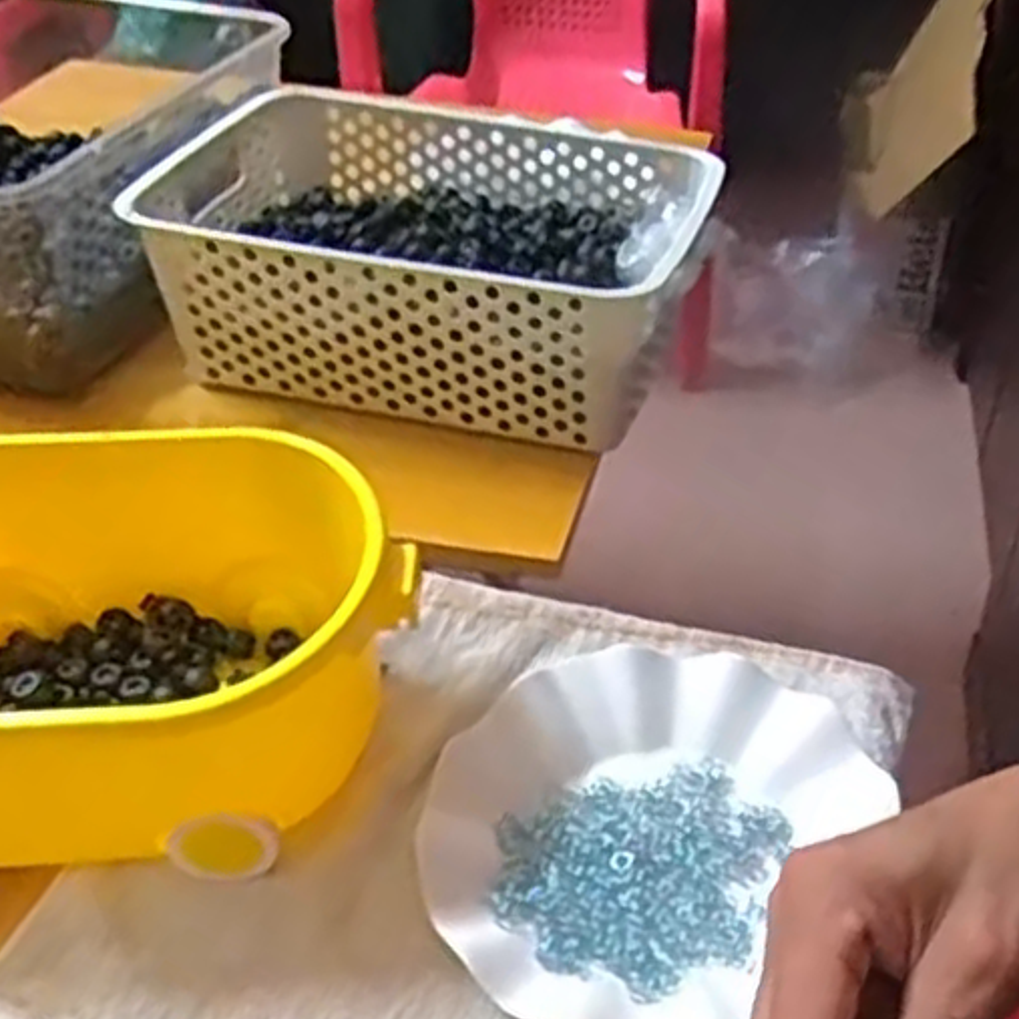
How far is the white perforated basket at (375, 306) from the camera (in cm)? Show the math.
Endpoints: (116, 198), (685, 295)
Real size ≈ 35.1 cm
Apparent size = √((685 − 116)² + (295 − 198)²) = 577 px
Focal length ≈ 1240 px
Depth = focal length × real size ÷ apparent size = 1240 × 35.1 ÷ 577 = 75.4 cm
